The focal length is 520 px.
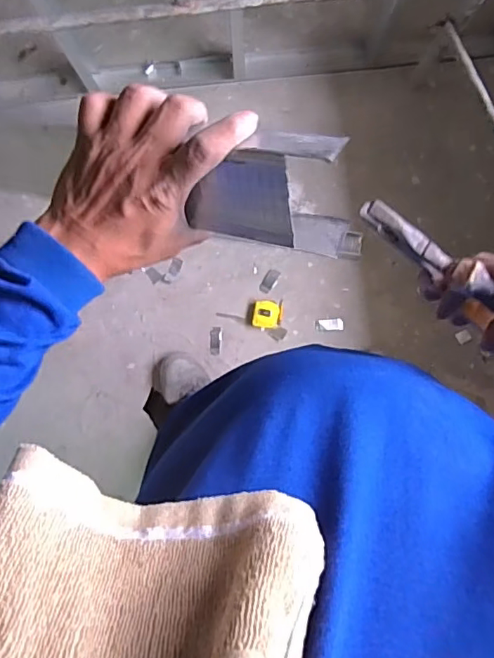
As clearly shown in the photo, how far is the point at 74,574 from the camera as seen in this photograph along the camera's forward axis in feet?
0.661

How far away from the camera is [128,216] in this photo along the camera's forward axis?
345 mm

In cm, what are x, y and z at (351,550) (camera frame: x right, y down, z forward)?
(4.4, 9.2, 22.4)

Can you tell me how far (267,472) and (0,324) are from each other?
194mm

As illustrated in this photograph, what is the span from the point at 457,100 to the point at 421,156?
0.558ft

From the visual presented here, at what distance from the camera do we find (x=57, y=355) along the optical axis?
4.552 ft

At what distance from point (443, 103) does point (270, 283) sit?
0.687 meters

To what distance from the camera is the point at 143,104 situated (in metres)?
0.337

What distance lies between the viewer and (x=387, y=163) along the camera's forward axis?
1.372m

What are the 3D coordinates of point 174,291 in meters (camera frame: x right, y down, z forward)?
(-0.193, -0.106, 1.405)

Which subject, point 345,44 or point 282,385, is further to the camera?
point 345,44

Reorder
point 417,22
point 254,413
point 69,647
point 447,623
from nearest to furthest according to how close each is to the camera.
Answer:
point 69,647
point 447,623
point 254,413
point 417,22

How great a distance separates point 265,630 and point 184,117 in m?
0.290

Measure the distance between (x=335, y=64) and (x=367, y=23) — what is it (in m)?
0.136

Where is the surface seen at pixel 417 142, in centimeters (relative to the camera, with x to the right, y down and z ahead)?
(48.5, -52.9, 141.0)

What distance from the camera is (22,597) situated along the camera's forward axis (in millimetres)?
185

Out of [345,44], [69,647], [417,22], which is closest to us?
[69,647]

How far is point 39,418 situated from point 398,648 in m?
1.333

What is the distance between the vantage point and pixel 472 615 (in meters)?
0.210

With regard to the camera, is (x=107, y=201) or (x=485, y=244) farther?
(x=485, y=244)

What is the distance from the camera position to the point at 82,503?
228 millimetres

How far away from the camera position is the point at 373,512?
25.1cm

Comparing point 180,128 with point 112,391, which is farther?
point 112,391
